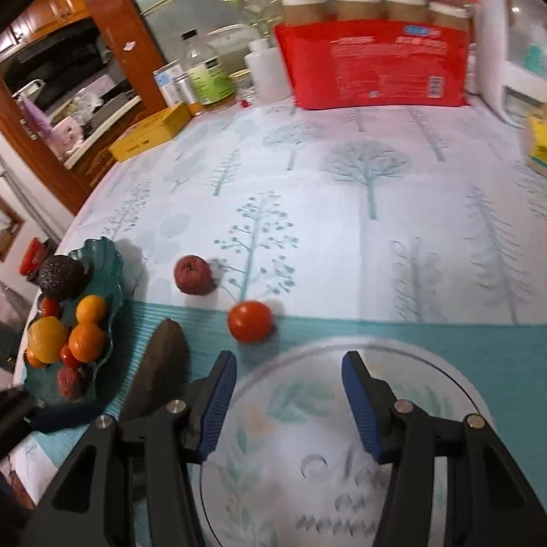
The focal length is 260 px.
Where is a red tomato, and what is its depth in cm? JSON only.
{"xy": [250, 322], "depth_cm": 15.5}
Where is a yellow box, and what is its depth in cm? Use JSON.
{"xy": [149, 132], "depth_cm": 37.8}
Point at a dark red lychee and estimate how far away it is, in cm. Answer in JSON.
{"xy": [192, 274], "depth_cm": 18.2}
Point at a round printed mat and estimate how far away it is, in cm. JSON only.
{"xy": [435, 387], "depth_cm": 12.8}
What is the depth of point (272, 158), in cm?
26.9
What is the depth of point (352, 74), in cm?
24.5
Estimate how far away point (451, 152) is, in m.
0.21
